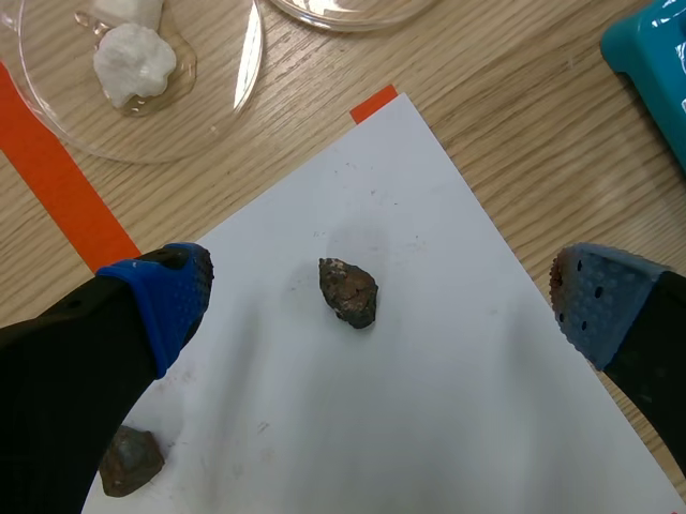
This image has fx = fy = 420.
<question>What's the distance from my viewpoint to pixel (112, 317)?
1. 0.076m 2. 0.049m</question>
<answer>1. 0.076m</answer>
<question>What's the z-distance of the petri dish at (215, 96) from the camera?
1. 0.231m 2. 0.340m 3. 0.157m 4. 0.500m</question>
<answer>3. 0.157m</answer>
<question>Who's farther from the camera here, the white paper at (429, 429) or the brown mineral at (348, 292)?
1. the white paper 2. the brown mineral</question>
<answer>1. the white paper</answer>
<question>Determine the distance from the brown mineral at (348, 292) to the white paper at (429, 429).
1. 0.067m 2. 0.177m 3. 0.109m</question>
<answer>1. 0.067m</answer>
<question>how far away is the white mineral at (134, 56) from the camera in this shot
1. 0.142m 2. 0.065m 3. 0.014m 4. 0.030m</question>
<answer>1. 0.142m</answer>
<question>I need to know: is pixel (261, 19) over 0.06m from the camera?
1. No 2. Yes</question>
<answer>2. Yes</answer>
<question>How far off is pixel (537, 201) from whoever took this picture?
1. 0.036m 2. 0.098m 3. 0.161m 4. 0.059m</question>
<answer>3. 0.161m</answer>
<question>Looking at this photo, what's the depth of pixel (142, 129)?
1. 0.158m 2. 0.055m 3. 0.093m</question>
<answer>1. 0.158m</answer>
